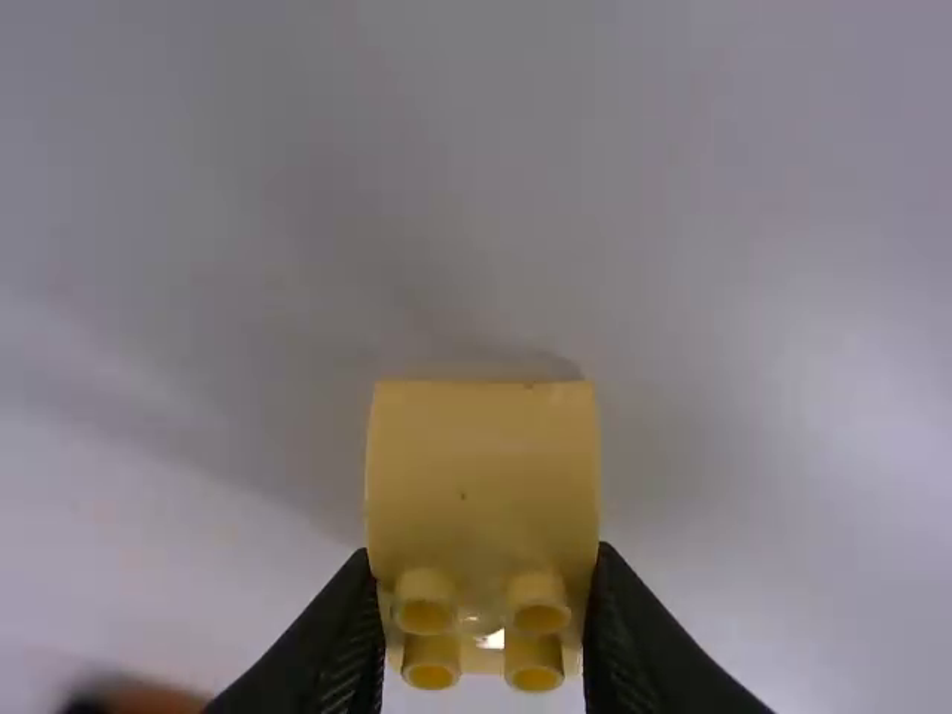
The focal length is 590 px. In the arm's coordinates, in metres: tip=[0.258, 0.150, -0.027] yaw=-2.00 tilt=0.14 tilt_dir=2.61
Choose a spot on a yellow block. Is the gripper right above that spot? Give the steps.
Yellow block: pixel (481, 505)
Spot straight below the gripper: (482, 577)
Error right in the picture ≈ 0.001 m
Error up in the picture ≈ 0.025 m
Picture right, in the arm's axes = (cos(yaw), sin(yaw)) = (cos(-2.00), sin(-2.00)) = (-0.416, -0.909)
Picture up, in the arm's axes = (-sin(yaw), cos(yaw)) = (0.909, -0.416)
Move = error right × picture right + error up × picture up = 0.001 × (-0.416, -0.909) + 0.025 × (0.909, -0.416) = (0.022, -0.011) m
Target = tip + move = (0.258, 0.150) + (0.022, -0.011) = (0.280, 0.139) m
Length of the move = √(0.022² + (-0.011)²) = 0.025 m
Lined up (within 0.02 m)? 0.025 ≥ 0.02, so no
